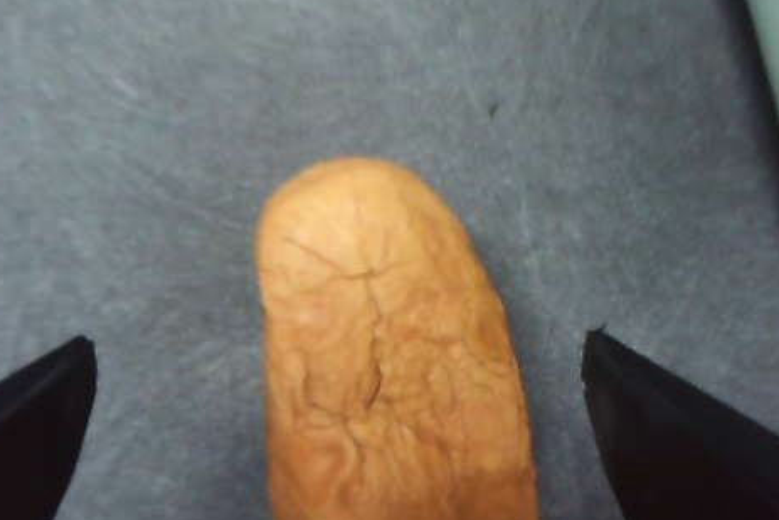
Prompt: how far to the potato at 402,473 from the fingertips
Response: 2.8 centimetres.

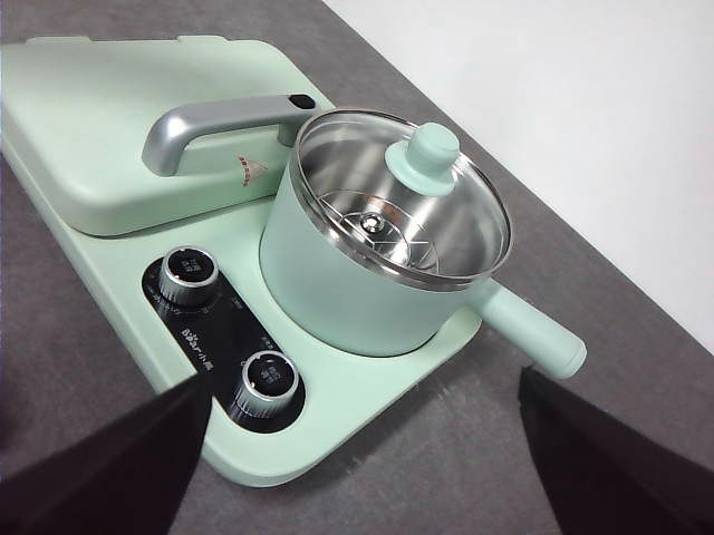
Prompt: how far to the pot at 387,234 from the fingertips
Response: 26.5 centimetres.

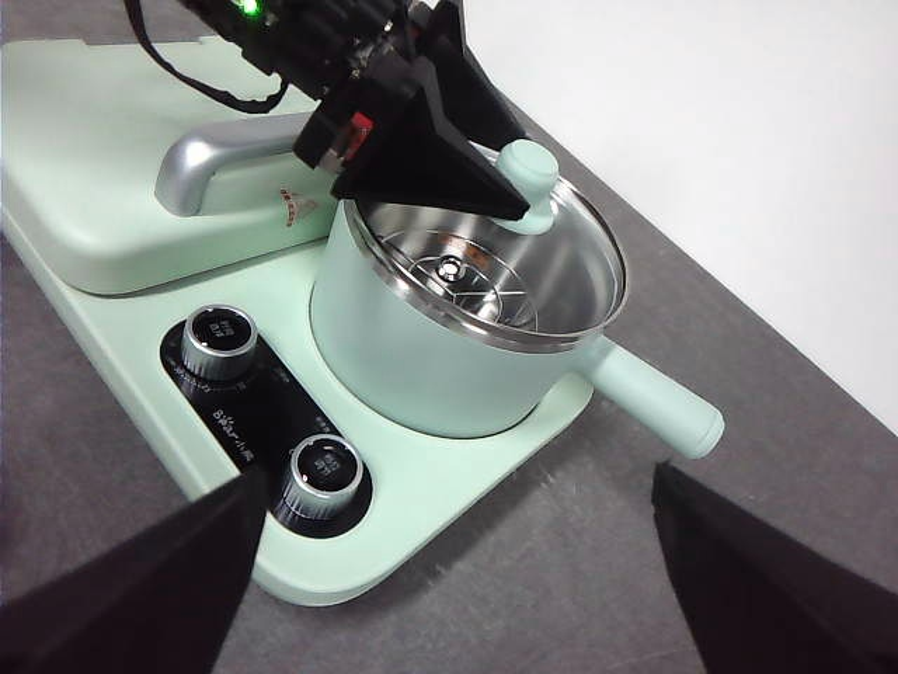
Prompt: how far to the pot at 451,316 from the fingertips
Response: 15.9 centimetres.

